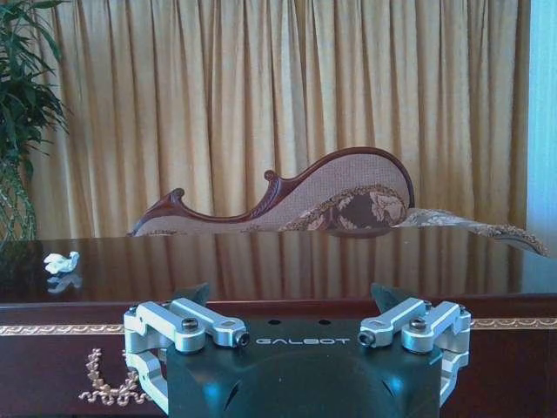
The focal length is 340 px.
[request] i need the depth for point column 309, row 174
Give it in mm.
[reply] 1976
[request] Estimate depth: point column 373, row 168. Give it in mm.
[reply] 1902
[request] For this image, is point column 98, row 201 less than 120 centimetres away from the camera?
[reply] No.
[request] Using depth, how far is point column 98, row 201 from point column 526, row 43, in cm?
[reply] 325.4
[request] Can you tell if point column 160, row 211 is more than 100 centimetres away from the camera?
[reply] Yes.
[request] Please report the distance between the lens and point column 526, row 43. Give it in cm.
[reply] 231.8
